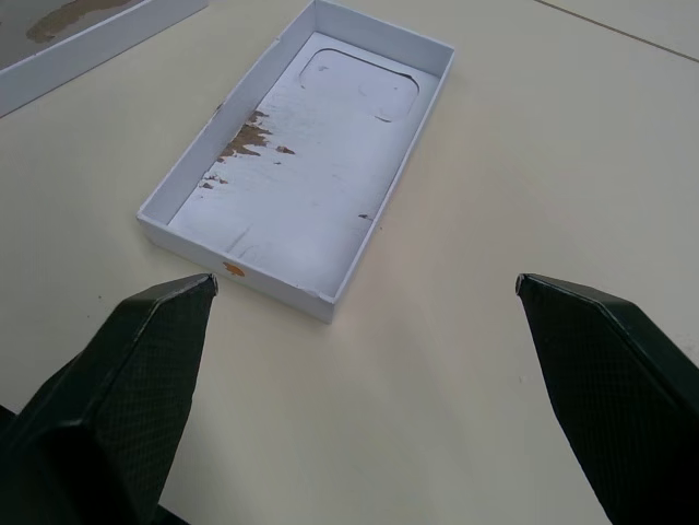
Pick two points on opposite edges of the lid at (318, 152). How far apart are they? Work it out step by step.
Physical size ≈ 9.9 cm
Opposite edges: (220, 106), (393, 188)
Size in the image = √((393 − 220)² + (188 − 106)²) = 191 px
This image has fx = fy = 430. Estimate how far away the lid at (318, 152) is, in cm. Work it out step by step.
Distance from the camera = focal length × physical size / size in the image = 430 × 9.9 / 191 = 22.3 cm
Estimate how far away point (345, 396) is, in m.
0.182
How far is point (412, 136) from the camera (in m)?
0.250
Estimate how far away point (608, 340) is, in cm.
6.8
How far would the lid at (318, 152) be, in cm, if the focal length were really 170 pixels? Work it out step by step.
Distance from the camera = focal length × physical size / size in the image = 170 × 9.9 / 191 = 8.8 cm
